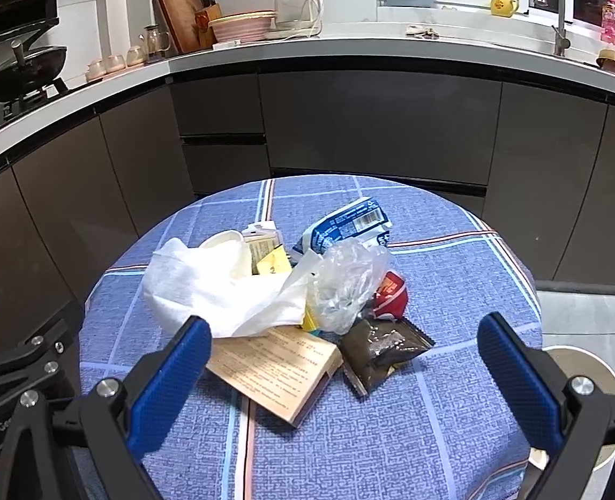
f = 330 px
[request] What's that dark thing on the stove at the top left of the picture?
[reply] It looks like a black pan or wok.
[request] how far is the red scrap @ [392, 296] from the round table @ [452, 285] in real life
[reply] 11.6 centimetres
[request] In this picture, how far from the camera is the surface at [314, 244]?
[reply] 35.4 centimetres
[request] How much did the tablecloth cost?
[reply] Can't tell from a photo.
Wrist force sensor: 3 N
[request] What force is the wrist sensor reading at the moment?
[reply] The wrist force sensor reads 3 N.
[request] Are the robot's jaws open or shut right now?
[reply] The gripper is open, with its two jaws spread wide apart.
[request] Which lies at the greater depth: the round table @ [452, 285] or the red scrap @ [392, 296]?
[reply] the round table
